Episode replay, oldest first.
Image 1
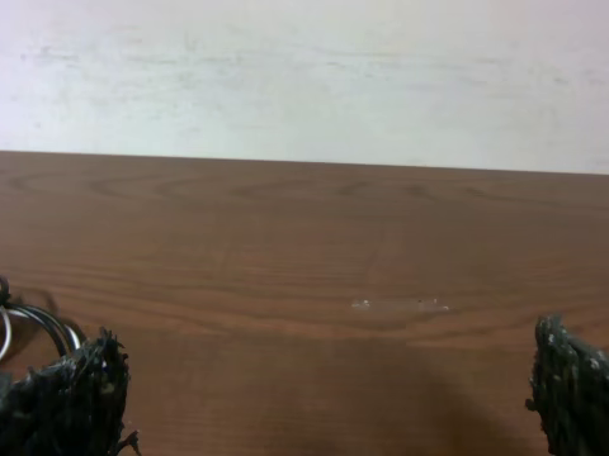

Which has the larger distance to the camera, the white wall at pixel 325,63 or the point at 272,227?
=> The white wall at pixel 325,63
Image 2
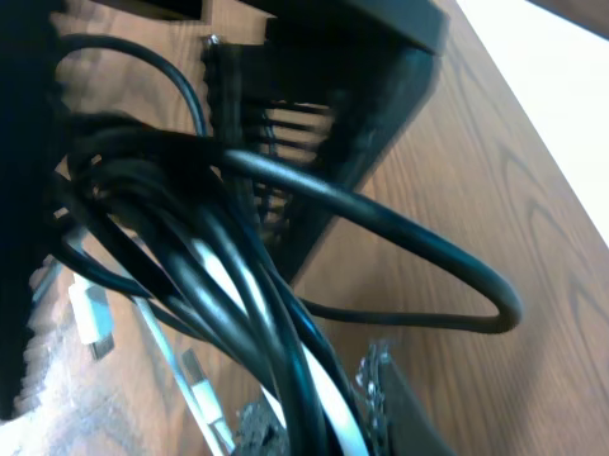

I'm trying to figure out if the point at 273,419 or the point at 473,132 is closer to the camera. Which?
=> The point at 273,419
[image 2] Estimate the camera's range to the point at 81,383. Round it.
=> About 10 in
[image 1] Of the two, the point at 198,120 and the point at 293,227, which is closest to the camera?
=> The point at 293,227
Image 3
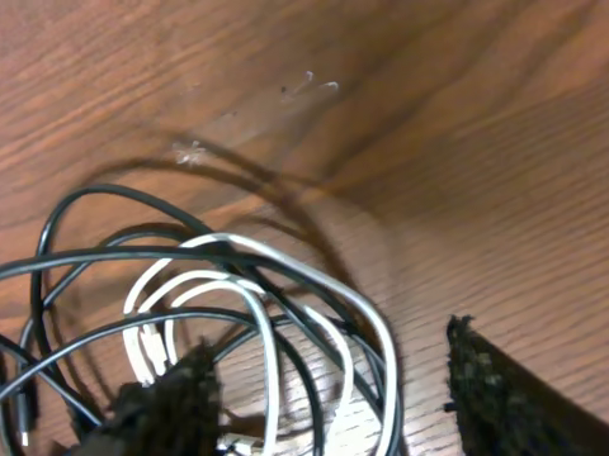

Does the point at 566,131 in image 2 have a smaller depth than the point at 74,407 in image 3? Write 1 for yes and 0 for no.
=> 0
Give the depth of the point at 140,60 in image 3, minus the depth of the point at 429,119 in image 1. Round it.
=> -15 in
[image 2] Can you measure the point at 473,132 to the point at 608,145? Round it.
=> About 7 in
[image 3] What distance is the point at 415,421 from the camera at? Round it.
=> About 7 in
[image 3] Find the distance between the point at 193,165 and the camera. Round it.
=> About 8 in
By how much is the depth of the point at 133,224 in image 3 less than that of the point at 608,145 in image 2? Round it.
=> 12 in
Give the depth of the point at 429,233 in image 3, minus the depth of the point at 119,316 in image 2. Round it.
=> -4 in
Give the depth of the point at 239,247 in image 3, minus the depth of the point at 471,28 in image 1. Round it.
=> -13 in
